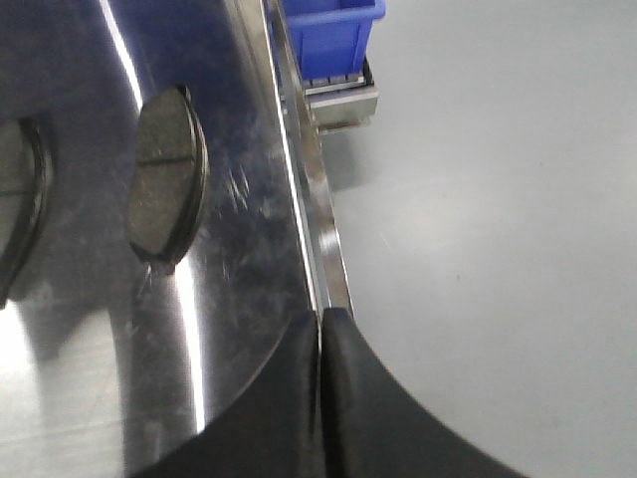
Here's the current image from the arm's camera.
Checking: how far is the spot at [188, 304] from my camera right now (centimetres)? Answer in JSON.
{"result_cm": 24.1}

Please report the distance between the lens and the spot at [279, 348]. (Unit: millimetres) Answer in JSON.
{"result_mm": 97}

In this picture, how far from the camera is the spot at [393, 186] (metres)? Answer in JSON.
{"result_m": 1.254}

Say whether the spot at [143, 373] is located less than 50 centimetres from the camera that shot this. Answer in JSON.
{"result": true}

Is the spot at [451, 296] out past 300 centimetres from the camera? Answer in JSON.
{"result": false}

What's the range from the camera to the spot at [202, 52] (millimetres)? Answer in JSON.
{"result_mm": 298}

